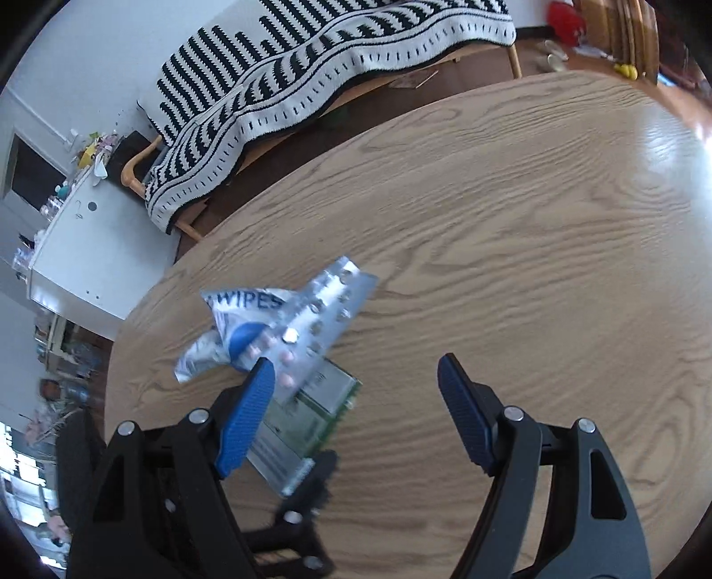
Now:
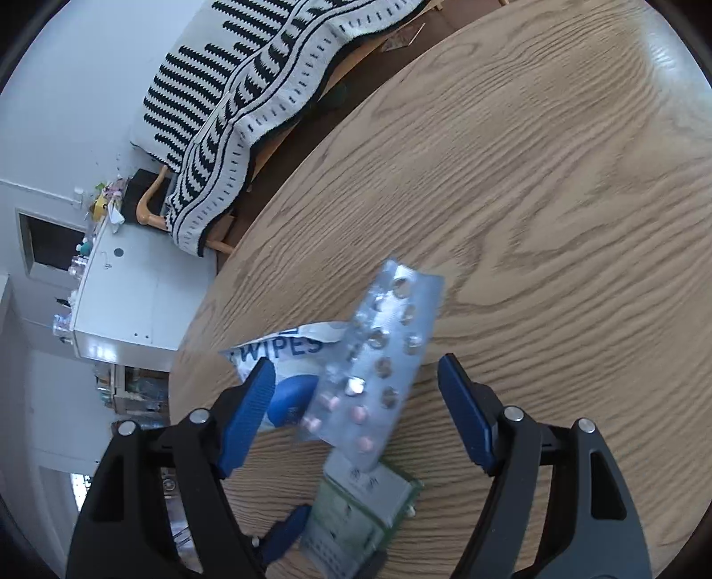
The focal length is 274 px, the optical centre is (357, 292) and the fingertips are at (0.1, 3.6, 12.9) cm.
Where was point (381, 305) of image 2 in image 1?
[328, 283]
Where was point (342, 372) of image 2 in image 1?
[284, 323]
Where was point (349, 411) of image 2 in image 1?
[281, 353]
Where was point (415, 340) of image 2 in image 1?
[346, 313]
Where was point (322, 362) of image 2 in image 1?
[278, 316]
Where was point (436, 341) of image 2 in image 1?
[363, 315]
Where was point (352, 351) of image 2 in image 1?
[297, 307]
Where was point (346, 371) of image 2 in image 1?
[287, 323]
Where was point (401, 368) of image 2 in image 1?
[329, 330]
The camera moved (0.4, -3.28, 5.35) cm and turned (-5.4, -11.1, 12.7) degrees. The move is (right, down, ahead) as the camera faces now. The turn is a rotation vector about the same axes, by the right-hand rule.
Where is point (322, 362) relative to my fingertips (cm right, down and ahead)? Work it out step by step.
Match in image 1: (278, 316)
Lens distortion: small
Without the rotation = (278, 316) rotated by (5.4, 11.1, -12.7) degrees = (337, 300)
Disparity in y = 300 − 362 = -62 px
Pixels from centre = 300 − 292 = 8 px
Depth = (focal length × move down − pixels from centre × move ahead) ÷ disparity = (274 × (-3.28) − 8 × 5.35) ÷ (-62) = (-898.72 − 42.8) ÷ (-62) = -941.52 ÷ (-62) = 15.2 cm
Right of the camera = (x − centre x) × depth ÷ focal length = (322 − 357) × 15.2 ÷ 274 = -1.9 cm
Down from the camera = (y − centre y) × depth ÷ focal length = (362 − 292) × 15.2 ÷ 274 = 3.9 cm
Offset = (right, down, depth) − fingertips = (-1.9, 3.9, 15.2) − (0.1, 3.6, 12.9) = (-2.0, 0.3, 2.3) cm
If I closed now, would that point be between the fingertips? no
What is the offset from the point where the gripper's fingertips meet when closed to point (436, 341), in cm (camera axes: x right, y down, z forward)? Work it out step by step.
Match in image 1: (363, 315)
Lens distortion: small
Without the rotation = (363, 315) rotated by (5.4, 11.1, -12.7) degrees = (419, 282)
Disparity in y = 282 − 341 = -59 px
Pixels from centre = 282 − 292 = -10 px
Depth = (focal length × move down − pixels from centre × move ahead) ÷ disparity = (274 × (-3.28) − (-10) × 5.35) ÷ (-59) = (-898.72 − (-53.5)) ÷ (-59) = -845.22 ÷ (-59) = 14.3 cm
Right of the camera ≈ 4.3 cm
Down from the camera ≈ 2.7 cm
Offset = (right, down, depth) − fingertips = (4.3, 2.7, 14.3) − (0.1, 3.6, 12.9) = (4.2, -0.9, 1.4) cm
If I closed now, would that point be between the fingertips? no
